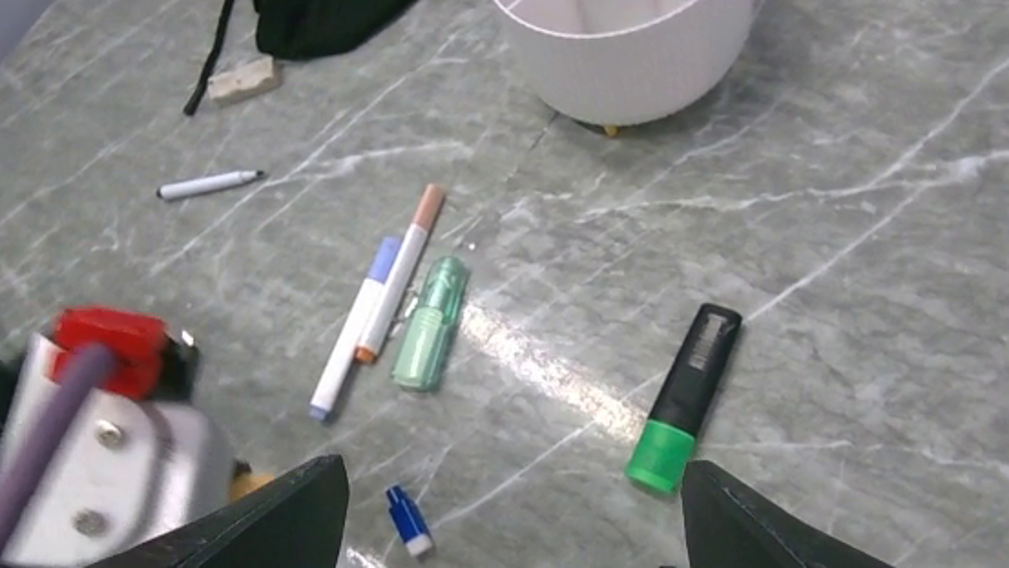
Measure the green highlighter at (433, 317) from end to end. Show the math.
Real span ≈ 8.8 cm
Edge pixels: (411, 390), (453, 256)
Span in pixels = sqrt((453 - 411)^2 + (390 - 256)^2) = 140 px
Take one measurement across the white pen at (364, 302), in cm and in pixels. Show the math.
Real span ≈ 12.4 cm
Edge pixels: (315, 419), (393, 237)
Span in pixels = sqrt((393 - 315)^2 + (419 - 237)^2) = 198 px
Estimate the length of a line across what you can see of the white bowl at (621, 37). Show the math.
Real span ≈ 13.4 cm
Edge pixels: (508, 38), (745, 38)
Span in pixels = 745 - 508 = 237 px
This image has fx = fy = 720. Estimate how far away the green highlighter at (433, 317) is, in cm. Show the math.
Depth = focal length * real span / span in pixels = 720 * 8.8 / 140 = 45.3 cm
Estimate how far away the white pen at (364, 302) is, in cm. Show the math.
Depth = focal length * real span / span in pixels = 720 * 12.4 / 198 = 45.1 cm
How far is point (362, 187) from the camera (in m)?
0.49
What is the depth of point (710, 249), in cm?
41.1
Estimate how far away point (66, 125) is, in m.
0.59
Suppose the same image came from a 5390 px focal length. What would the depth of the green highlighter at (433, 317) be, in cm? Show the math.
Depth = focal length * real span / span in pixels = 5390 * 8.8 / 140 = 338.8 cm
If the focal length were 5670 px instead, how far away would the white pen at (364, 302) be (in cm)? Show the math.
Depth = focal length * real span / span in pixels = 5670 * 12.4 / 198 = 355.1 cm
